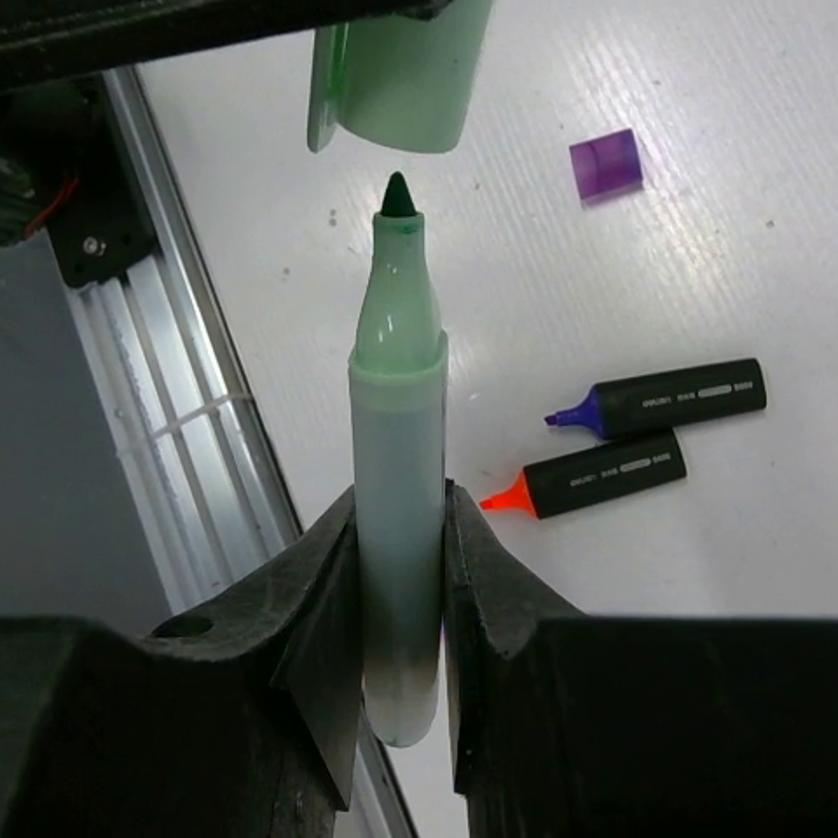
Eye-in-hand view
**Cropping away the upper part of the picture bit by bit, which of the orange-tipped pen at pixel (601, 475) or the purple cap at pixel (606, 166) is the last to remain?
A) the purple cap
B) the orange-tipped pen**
B)

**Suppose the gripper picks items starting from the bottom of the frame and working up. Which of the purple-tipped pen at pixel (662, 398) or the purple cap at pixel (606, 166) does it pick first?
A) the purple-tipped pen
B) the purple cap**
A)

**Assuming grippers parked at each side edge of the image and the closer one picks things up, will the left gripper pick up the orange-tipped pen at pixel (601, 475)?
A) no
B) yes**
A)

